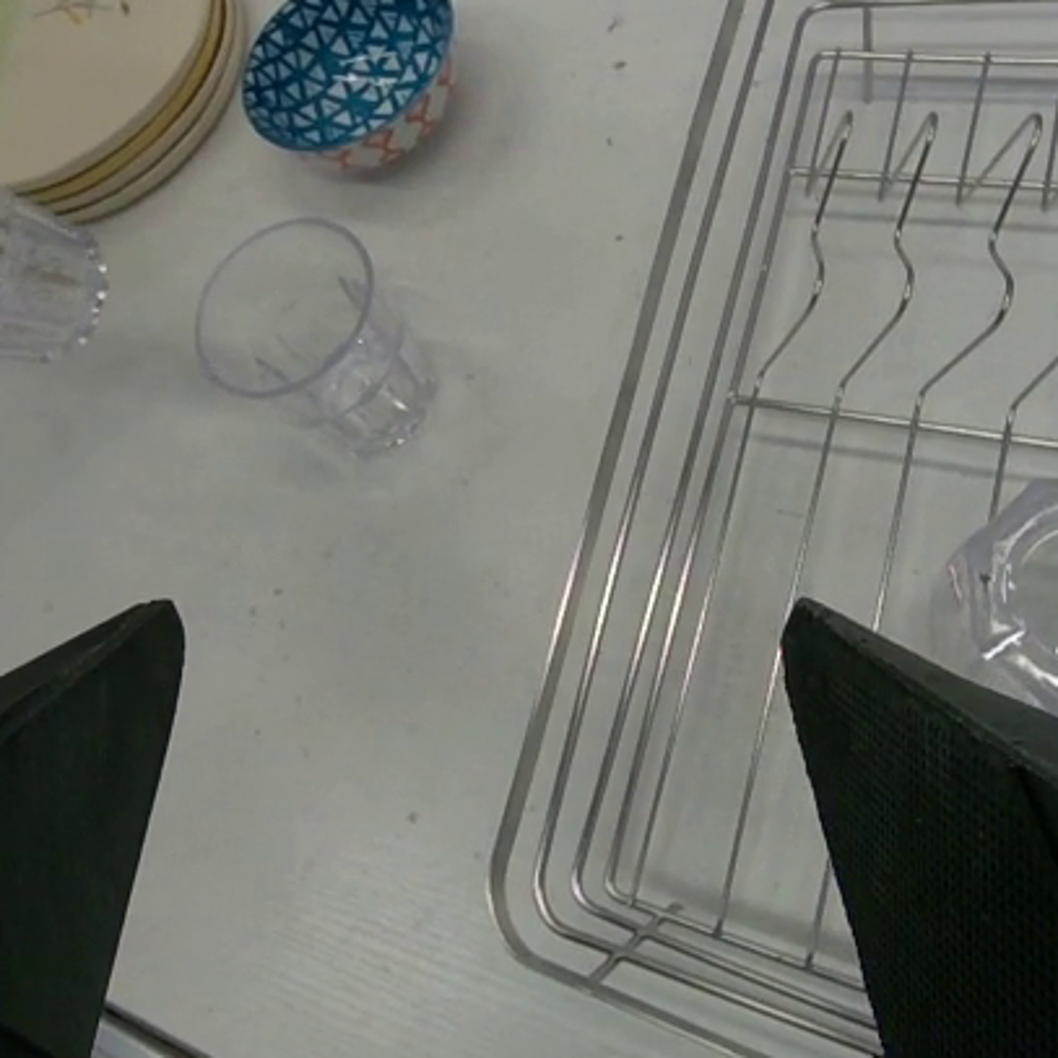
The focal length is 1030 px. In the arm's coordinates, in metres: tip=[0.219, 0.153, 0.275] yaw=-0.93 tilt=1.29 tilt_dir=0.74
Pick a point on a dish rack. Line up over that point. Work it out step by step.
Dish rack: at (671, 484)
Where the gripper would land: (729, 782)
Error right in the image ≈ -0.012 m
Error up in the image ≈ 0.120 m
Image right, in the arm's axes = (cos(yaw), sin(yaw)) = (cos(-0.93), sin(-0.93)) = (0.598, -0.802)
Image up, in the arm's axes = (-sin(yaw), cos(yaw)) = (0.802, 0.598)
Move = error right · image right + error up · image up = -0.012 · (0.598, -0.802) + 0.120 · (0.802, 0.598) = (0.089, 0.081) m
Goal = tip + move = (0.219, 0.153) + (0.089, 0.081) = (0.308, 0.234) m
Distance to move = √(0.089² + 0.081²) = 0.120 m
Lined up already (within 0.02 m)? 0.120 ≥ 0.02, so no
